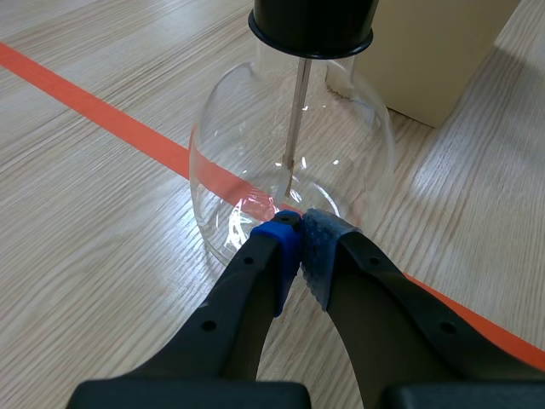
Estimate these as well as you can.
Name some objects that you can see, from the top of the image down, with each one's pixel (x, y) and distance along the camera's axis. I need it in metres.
1. black cylindrical container: [315, 29]; 0.091 m
2. beige cardboard box: [422, 55]; 0.228 m
3. orange tape strip: [16, 70]; 0.269 m

